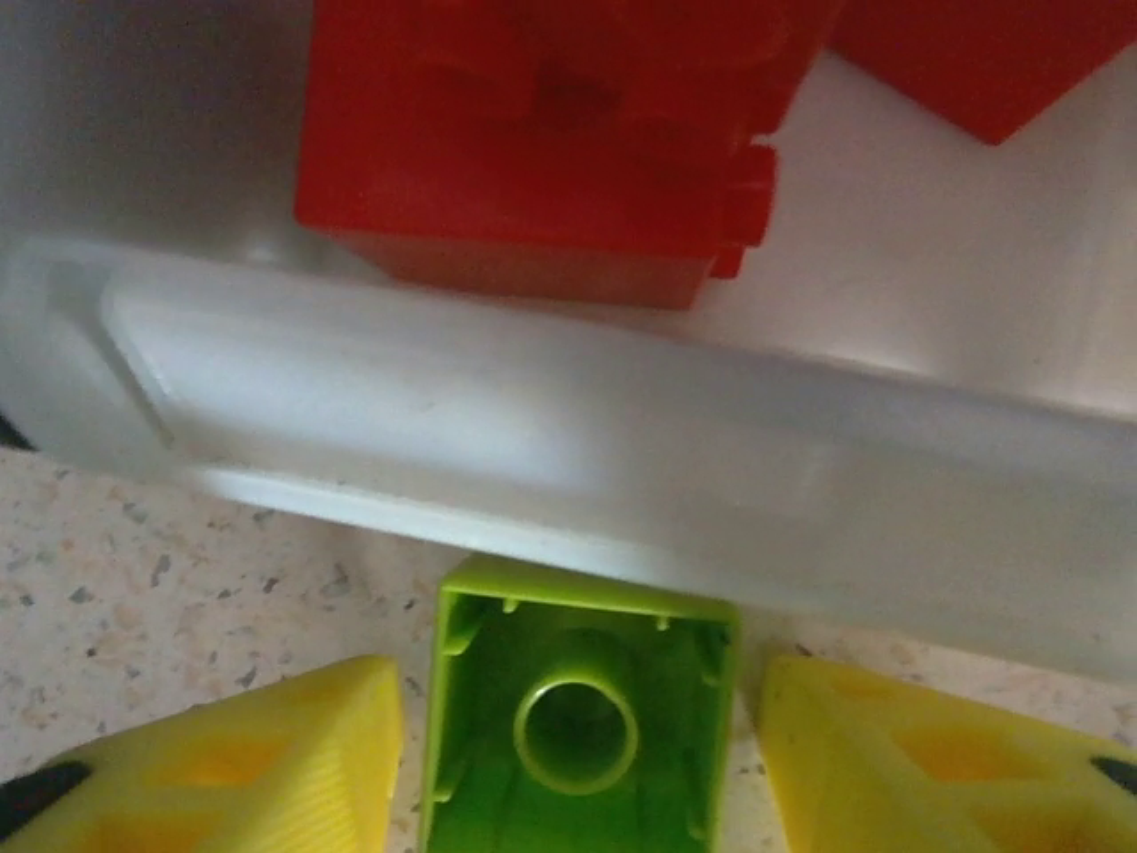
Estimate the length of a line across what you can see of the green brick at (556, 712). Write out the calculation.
Actual size ≈ 3.1 cm
Endpoints: (430, 703), (728, 725)
Size in pixels = √((728 − 430)² + (725 − 703)²) = 299 px
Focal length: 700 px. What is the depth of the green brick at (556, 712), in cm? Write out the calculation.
Distance from the camera = focal length × actual size / size in pixels = 700 × 3.1 / 299 = 7.3 cm
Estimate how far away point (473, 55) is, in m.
0.05
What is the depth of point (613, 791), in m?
0.08
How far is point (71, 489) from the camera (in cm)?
10.3
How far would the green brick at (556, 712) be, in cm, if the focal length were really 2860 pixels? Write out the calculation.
Distance from the camera = focal length × actual size / size in pixels = 2860 × 3.1 / 299 = 29.7 cm
